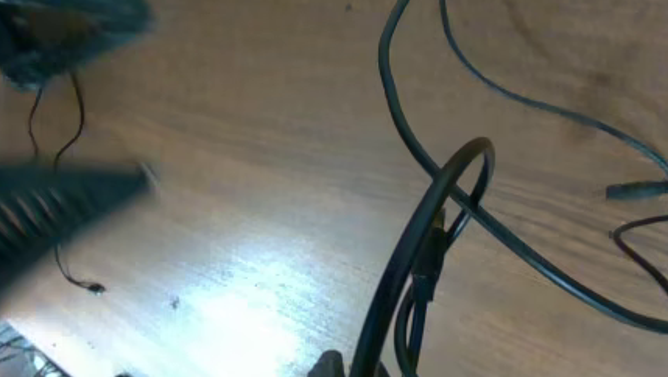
Taking depth into account, the spot at (664, 33) and the spot at (277, 309) are 14.6 in apart.
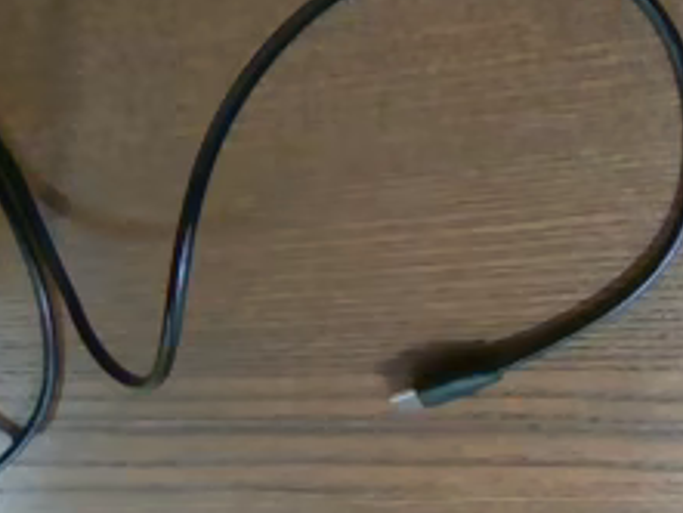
Taking depth into account, the spot at (103, 97) and the spot at (659, 75) are 5.2 in apart.
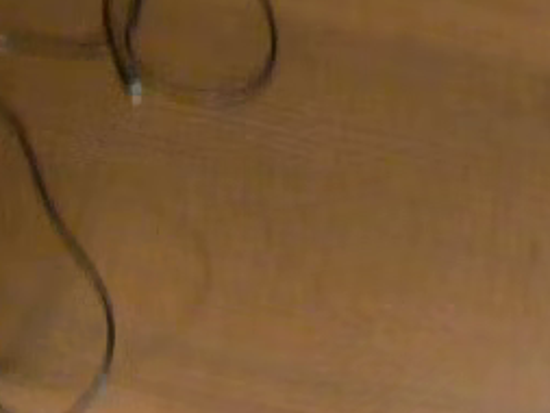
Taking depth into account, the spot at (538, 379) and the spot at (422, 390) are 2.9 in apart.
